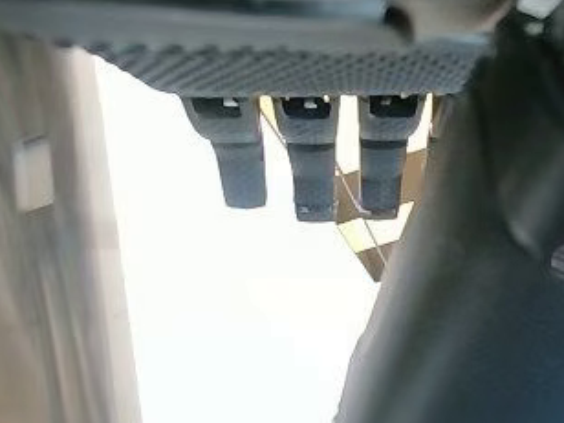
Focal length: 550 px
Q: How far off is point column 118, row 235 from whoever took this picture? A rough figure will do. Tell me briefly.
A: Point column 118, row 235 is at a depth of 35 centimeters.
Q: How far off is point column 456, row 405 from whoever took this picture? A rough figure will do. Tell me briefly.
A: Point column 456, row 405 is at a depth of 6 centimeters.
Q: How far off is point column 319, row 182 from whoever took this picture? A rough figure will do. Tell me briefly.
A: Point column 319, row 182 is at a depth of 15 centimeters.
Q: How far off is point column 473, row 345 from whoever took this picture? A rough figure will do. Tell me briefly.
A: Point column 473, row 345 is at a depth of 6 centimeters.
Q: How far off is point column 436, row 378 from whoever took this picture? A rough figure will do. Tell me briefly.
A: Point column 436, row 378 is at a depth of 6 centimeters.
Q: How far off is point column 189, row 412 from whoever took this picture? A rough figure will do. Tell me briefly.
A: Point column 189, row 412 is at a depth of 34 centimeters.
